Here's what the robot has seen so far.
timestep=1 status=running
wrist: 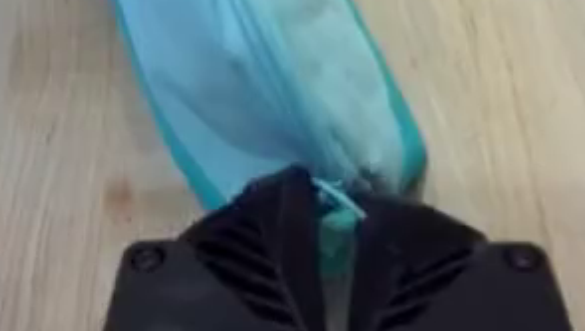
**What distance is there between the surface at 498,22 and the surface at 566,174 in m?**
My estimate is 0.072 meters.

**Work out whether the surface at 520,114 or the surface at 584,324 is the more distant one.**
That's the surface at 520,114.

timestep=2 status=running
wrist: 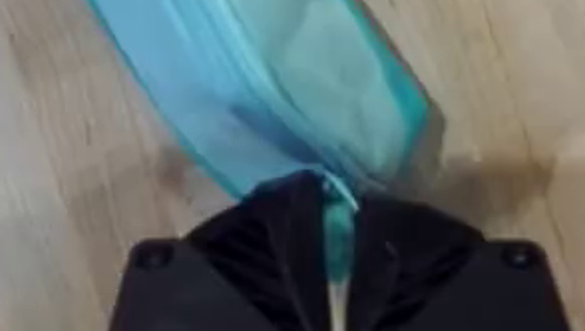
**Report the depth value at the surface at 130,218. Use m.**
Depth: 0.330 meters.

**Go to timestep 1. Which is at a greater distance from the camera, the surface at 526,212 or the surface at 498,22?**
The surface at 498,22 is more distant.

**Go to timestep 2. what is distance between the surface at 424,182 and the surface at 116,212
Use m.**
About 0.138 meters apart.

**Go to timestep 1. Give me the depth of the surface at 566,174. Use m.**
Roughly 0.249 meters from the viewpoint.

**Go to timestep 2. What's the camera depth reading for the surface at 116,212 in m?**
That's 0.332 meters.

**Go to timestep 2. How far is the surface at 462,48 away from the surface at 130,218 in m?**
Straight line: 0.163 meters.

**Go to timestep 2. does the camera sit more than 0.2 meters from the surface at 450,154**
Yes

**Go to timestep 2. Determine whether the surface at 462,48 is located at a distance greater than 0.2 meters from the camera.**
Yes

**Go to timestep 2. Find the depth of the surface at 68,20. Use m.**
Roughly 0.334 meters from the viewpoint.

